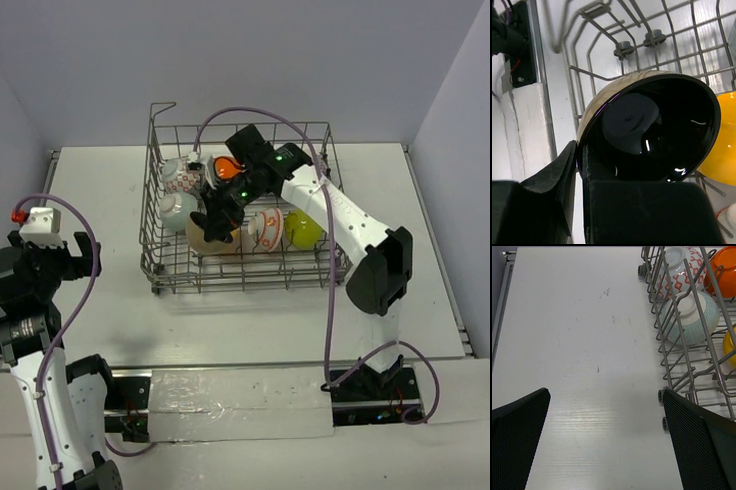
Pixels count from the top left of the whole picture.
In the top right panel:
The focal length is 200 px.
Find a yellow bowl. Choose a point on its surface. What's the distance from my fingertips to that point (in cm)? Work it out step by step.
Where the fingertips would meet: at (580, 145), depth ~ 14.9 cm
Yellow bowl: at (731, 137), depth ~ 19.2 cm
Forward = object depth - fingertip depth = 19.2 - 14.9 = 4.3 cm
Right of the fingertips ~ 14.5 cm
Down from the fingertips ~ -0.3 cm
Distance = sqrt(forward**2 + right**2 + down**2) = sqrt(4.3**2 + 14.5**2 + (-0.3)**2) = 15.1 cm
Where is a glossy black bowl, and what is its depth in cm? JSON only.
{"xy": [659, 132], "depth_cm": 18.8}
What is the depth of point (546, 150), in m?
0.45
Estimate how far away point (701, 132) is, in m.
0.16
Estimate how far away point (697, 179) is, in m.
0.29
